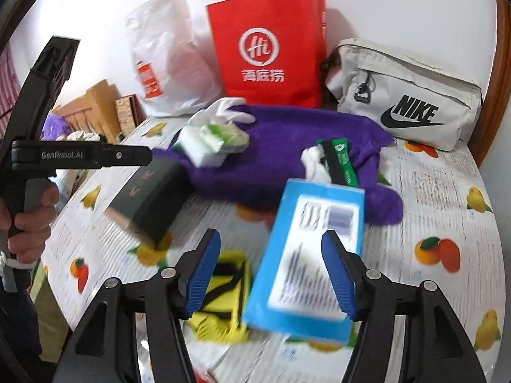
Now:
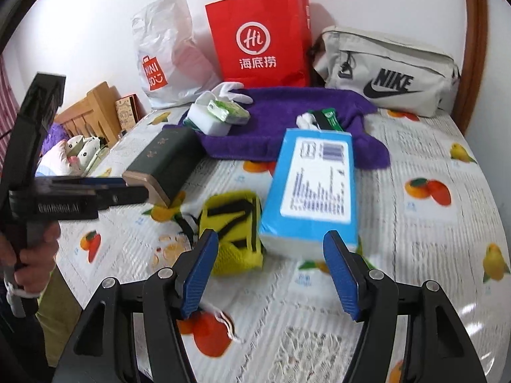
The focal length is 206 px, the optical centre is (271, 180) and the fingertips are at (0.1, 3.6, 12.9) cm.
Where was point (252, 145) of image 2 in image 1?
[247, 189]
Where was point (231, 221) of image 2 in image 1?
[217, 288]
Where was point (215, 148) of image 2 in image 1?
[205, 185]
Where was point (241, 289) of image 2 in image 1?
[225, 354]
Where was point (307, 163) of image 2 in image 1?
[307, 237]
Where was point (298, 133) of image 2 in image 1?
[301, 188]
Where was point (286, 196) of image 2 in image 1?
[278, 280]
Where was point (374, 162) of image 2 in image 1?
[385, 218]
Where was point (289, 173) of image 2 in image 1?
[284, 250]
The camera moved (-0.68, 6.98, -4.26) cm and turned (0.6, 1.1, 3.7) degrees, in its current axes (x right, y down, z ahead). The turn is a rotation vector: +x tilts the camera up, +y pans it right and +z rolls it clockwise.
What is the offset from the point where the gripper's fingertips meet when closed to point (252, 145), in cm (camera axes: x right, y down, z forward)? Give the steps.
Same point in image 1: (247, 189)
Lens distortion: small
Corrected for the turn = (247, 189) rotated by (-0.6, -1.1, -3.7) degrees = (244, 193)
Parallax in y = 193 - 145 = 48 px
Pixels from centre = 193 - 180 = 13 px
Depth = (focal length * move down - pixels from centre * move ahead) / parallax = (206 * 6.98 - 13 * (-4.26)) / 48 = (1437.88 - (-55.38)) / 48 = 1493.26 / 48 = 31.1 cm
Right of the camera = (x - centre x) * depth / focal length = (252 - 271) * 31.1 / 206 = -2.9 cm
Down from the camera = (y - centre y) * depth / focal length = (145 - 180) * 31.1 / 206 = -5.3 cm
Offset = (right, down, depth) - fingertips = (-2.9, -5.3, 31.1) - (0.1, 3.6, 12.9) = (-3.0, -8.9, 18.2) cm
Would the fingertips close on that exact spot? no
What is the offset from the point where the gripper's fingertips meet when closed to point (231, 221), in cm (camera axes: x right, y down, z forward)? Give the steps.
Same point in image 1: (217, 288)
Lens distortion: too large to triangulate
Depth ≈ 22.7 cm
Right of the camera ≈ -4.5 cm
Down from the camera ≈ 4.7 cm
Offset = (right, down, depth) - fingertips = (-4.5, 4.7, 22.7) - (0.1, 3.6, 12.9) = (-4.6, 1.1, 9.8) cm
Would the fingertips close on that exact spot? no
